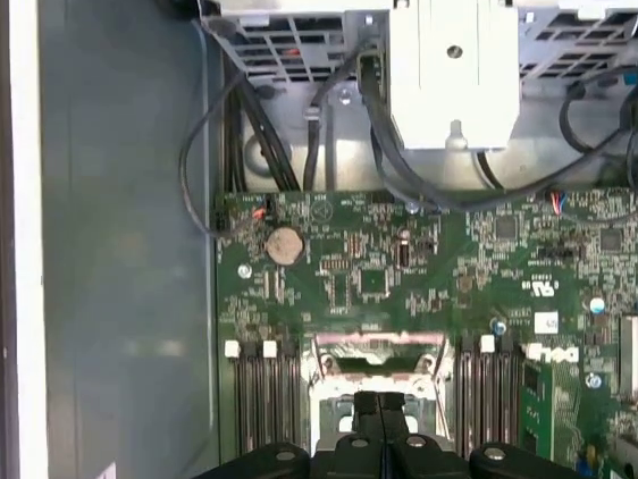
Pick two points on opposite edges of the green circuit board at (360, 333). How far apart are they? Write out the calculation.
True size ≈ 22.7 cm
Endpoints: (218, 333), (622, 333)
Apparent size = 622 − 218 = 404 px
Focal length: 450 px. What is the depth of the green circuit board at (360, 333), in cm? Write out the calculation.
Distance from the camera = focal length × true size / apparent size = 450 × 22.7 / 404 = 25.3 cm
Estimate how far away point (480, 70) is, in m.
0.167
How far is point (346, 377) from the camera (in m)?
0.249
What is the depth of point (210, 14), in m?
0.175
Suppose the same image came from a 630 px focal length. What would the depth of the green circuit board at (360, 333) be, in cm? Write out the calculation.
Distance from the camera = focal length × true size / apparent size = 630 × 22.7 / 404 = 35.4 cm
